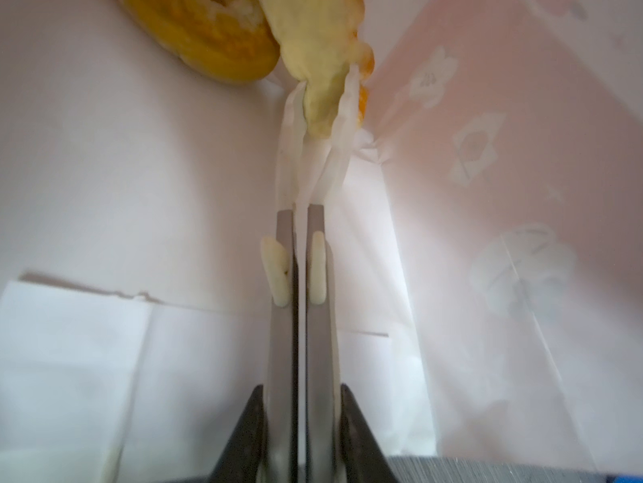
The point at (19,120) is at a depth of 0.094 m.
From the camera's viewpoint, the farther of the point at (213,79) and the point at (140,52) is the point at (213,79).
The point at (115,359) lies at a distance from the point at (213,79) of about 0.144 m.
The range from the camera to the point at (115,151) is 0.110 m.
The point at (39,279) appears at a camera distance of 0.084 m.
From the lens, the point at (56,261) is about 0.088 m away.
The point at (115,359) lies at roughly 0.091 m from the camera.
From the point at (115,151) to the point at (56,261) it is 0.048 m.
